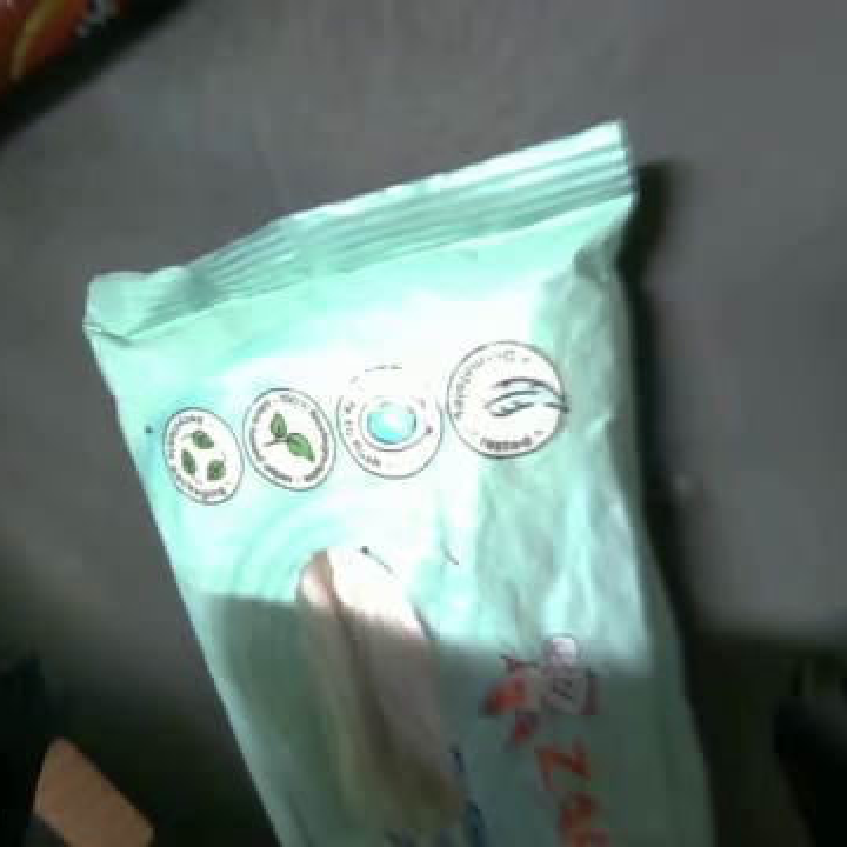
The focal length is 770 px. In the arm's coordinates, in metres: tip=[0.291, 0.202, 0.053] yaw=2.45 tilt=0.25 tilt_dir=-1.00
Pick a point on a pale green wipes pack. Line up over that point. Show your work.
Pale green wipes pack: at (368, 377)
Where the gripper would land: (412, 662)
Error right in the image ≈ -0.008 m
Error up in the image ≈ 0.036 m
Image right, in the arm's axes = (cos(yaw), sin(yaw)) = (cos(2.45), sin(2.45)) = (-0.770, 0.638)
Image up, in the arm's axes = (-sin(yaw), cos(yaw)) = (-0.638, -0.770)
Move = error right × image right + error up × image up = -0.008 × (-0.770, 0.638) + 0.036 × (-0.638, -0.770) = (-0.017, -0.033) m
New position = tip + move = (0.291, 0.202) + (-0.017, -0.033) = (0.274, 0.169) m
Distance to move = √((-0.017)² + (-0.033)²) = 0.037 m
Lined up already (within 0.02 m)? 0.037 ≥ 0.02, so no
